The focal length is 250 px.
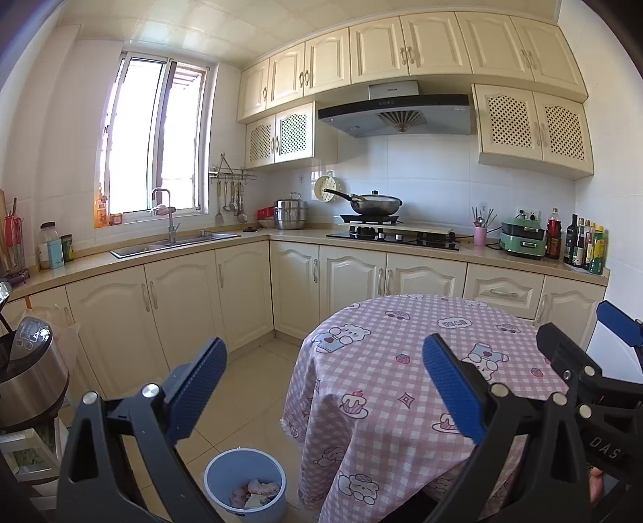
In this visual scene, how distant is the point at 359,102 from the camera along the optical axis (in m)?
1.177

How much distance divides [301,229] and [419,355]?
166.0 centimetres

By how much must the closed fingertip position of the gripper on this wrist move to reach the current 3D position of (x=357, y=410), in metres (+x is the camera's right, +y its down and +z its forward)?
(0.048, 0.162, 0.171)

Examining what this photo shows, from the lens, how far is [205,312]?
4.212ft

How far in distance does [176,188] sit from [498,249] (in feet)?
7.594

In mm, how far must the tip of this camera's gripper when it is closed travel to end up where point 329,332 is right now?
403

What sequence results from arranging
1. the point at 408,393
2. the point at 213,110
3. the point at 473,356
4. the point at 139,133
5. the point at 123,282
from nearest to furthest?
the point at 408,393 < the point at 473,356 < the point at 123,282 < the point at 139,133 < the point at 213,110

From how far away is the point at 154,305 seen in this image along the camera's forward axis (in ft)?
3.313

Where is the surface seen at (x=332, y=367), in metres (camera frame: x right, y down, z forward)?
(0.014, 0.170, 0.401)

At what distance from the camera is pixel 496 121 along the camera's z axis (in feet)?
3.066

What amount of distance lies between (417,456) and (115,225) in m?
1.843

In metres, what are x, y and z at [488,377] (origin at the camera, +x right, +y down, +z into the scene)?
(0.285, 0.190, 0.328)

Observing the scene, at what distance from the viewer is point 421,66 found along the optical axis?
38.37 inches

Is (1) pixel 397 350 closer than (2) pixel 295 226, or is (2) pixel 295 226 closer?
(1) pixel 397 350

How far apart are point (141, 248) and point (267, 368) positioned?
1.076m

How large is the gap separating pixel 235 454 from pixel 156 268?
0.895m

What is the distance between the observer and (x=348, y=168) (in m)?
1.836

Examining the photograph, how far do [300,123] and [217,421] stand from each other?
1.998m

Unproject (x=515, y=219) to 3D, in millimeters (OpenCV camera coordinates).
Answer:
(975, -249, 958)

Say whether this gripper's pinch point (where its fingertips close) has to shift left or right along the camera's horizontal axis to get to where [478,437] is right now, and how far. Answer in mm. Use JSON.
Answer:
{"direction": "right", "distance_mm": 54}

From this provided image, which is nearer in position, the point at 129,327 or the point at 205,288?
the point at 129,327

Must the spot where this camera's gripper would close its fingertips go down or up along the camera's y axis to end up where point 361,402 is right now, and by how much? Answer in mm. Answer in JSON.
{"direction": "down", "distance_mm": 157}

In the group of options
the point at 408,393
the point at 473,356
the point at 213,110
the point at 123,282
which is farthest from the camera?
the point at 213,110

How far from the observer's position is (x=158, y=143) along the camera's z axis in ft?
4.506

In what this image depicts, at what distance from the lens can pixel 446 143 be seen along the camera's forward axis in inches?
54.75

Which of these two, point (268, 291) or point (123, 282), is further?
point (268, 291)

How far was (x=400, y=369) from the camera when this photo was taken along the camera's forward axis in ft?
1.271
